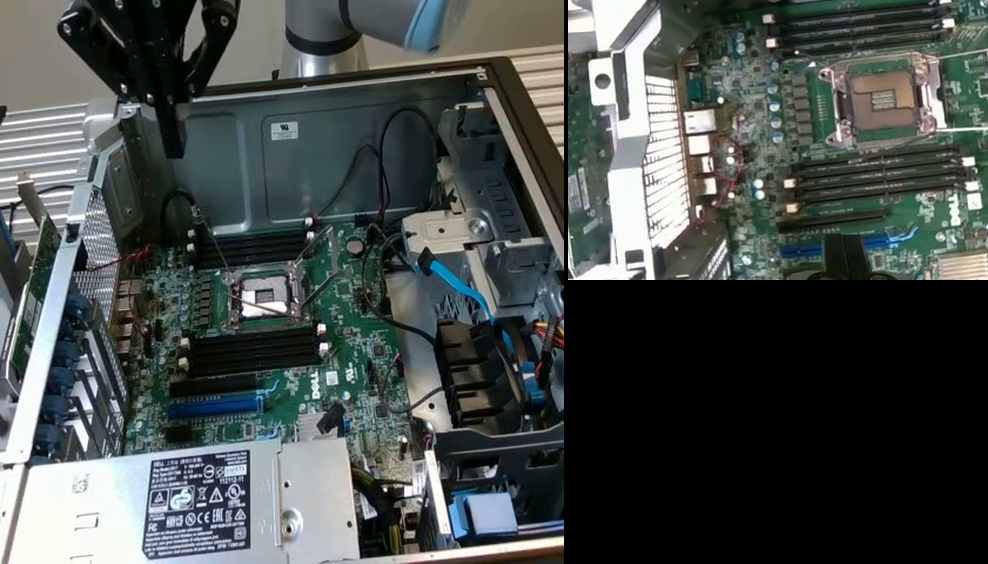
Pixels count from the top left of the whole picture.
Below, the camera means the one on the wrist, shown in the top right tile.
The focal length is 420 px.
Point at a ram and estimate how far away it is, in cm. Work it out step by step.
Pixel: (576, 149)
Edge pixels: (576, 276), (579, 60)
Size in pixels = √((579 - 576)² + (276 - 60)²) = 216 px
Actual size ≈ 15.9 cm
Depth = focal length · actual size / size in pixels = 420 · 15.9 / 216 = 30.9 cm
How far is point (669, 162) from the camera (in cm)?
29.0
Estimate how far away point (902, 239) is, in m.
0.340
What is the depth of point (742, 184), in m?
0.356
